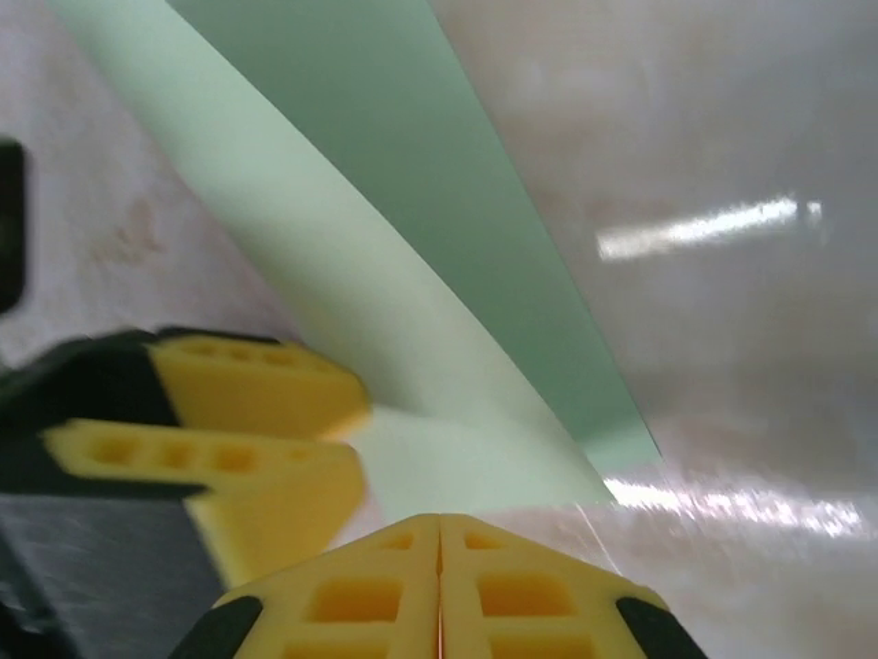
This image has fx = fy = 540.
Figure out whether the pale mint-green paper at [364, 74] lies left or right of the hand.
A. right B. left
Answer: B
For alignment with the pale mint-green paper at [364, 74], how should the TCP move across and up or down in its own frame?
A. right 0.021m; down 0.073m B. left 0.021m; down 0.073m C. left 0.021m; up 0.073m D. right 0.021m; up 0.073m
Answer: C
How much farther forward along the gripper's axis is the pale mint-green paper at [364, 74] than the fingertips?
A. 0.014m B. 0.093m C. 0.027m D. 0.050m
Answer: B
